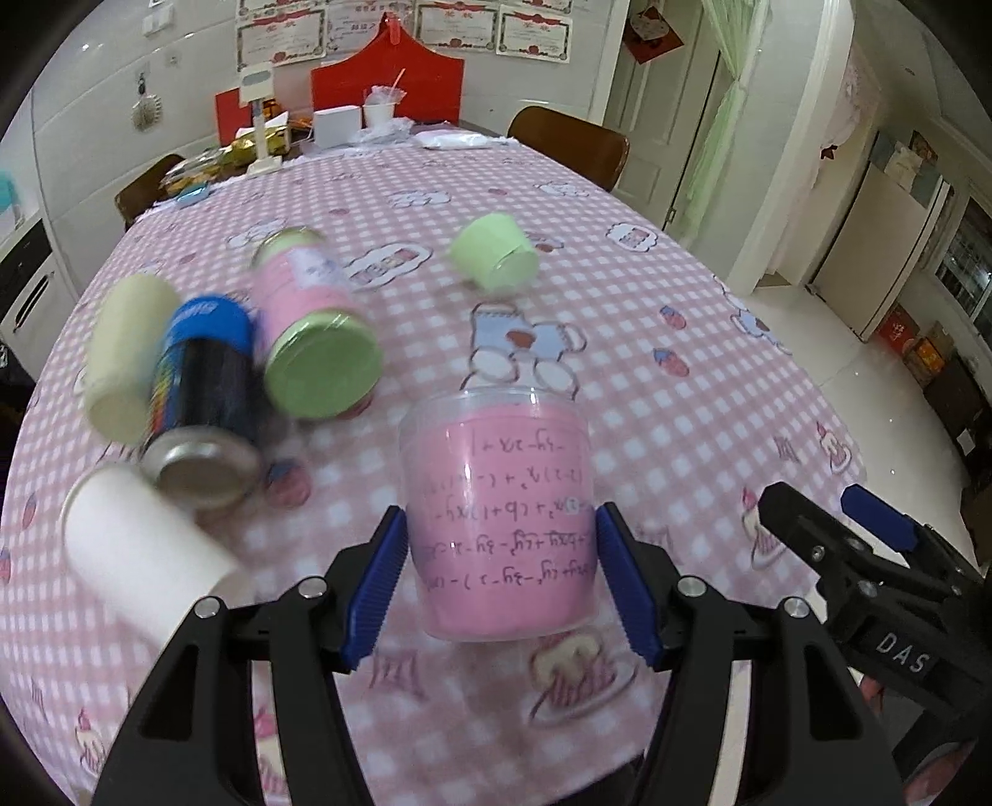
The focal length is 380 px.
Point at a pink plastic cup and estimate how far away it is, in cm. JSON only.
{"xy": [497, 469], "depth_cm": 10.1}
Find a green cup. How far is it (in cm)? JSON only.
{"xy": [490, 253], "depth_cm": 25.7}
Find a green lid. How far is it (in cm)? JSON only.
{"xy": [325, 362], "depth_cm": 17.7}
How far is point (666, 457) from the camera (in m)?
0.219
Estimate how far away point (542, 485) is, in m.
0.101
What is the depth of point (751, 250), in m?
1.631
